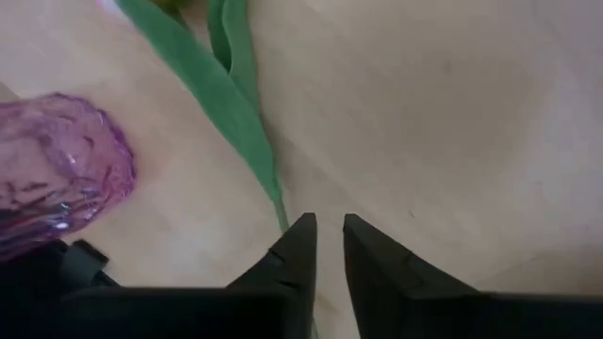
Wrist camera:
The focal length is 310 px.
With respect to the gripper tips, the lateral displacement of the pink bloom at [57, 169] is 0.13 m to the left.
From the hand's current position, the thin green stem at [280, 209] is to the left.
